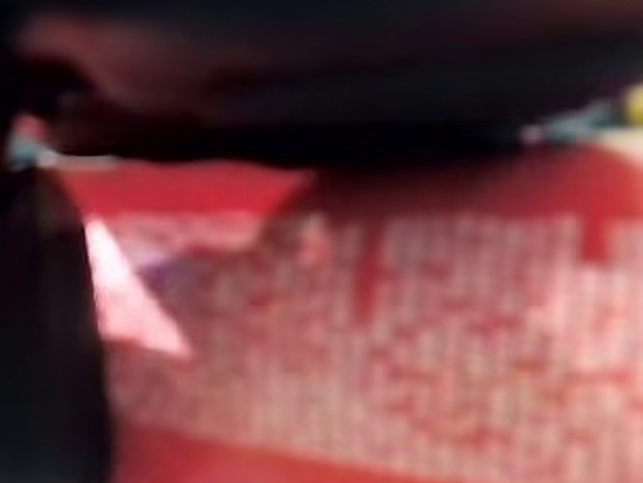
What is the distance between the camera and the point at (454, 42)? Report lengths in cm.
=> 5.4
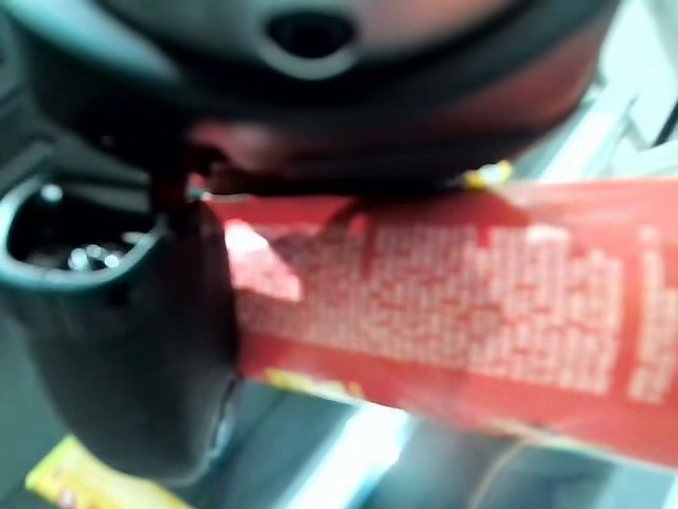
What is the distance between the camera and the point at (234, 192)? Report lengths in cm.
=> 7.8
